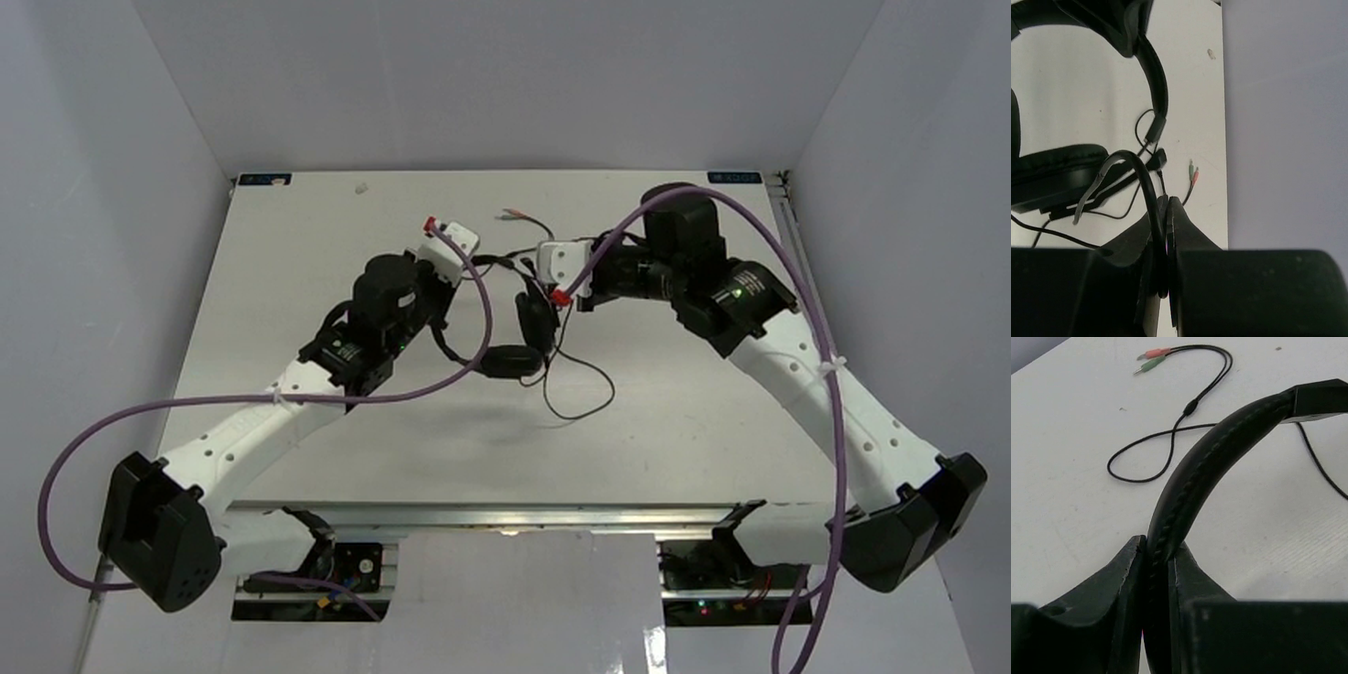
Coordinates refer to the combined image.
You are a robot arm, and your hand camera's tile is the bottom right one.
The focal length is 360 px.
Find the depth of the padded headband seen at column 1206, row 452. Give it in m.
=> Around 0.122m.
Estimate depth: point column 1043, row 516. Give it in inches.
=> Around 16.9in.
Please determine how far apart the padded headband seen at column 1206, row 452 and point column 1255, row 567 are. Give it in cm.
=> Around 25.5cm.
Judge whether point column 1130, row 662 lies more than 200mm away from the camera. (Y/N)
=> N.
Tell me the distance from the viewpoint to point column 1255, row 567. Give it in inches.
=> Around 14.0in.
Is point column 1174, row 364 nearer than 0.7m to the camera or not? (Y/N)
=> Y.
